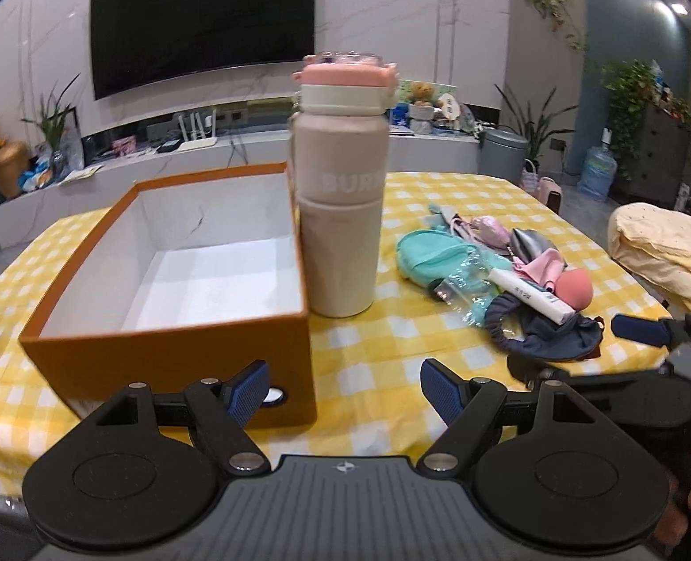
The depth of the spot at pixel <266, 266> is 39.4cm.
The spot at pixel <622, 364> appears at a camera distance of 27.0cm.
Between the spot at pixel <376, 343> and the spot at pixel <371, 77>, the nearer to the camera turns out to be the spot at pixel <371, 77>.
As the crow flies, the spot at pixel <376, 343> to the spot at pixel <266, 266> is 17.2cm.
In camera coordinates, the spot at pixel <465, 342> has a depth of 30.5cm.
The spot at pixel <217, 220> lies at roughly 41.4cm from the camera.
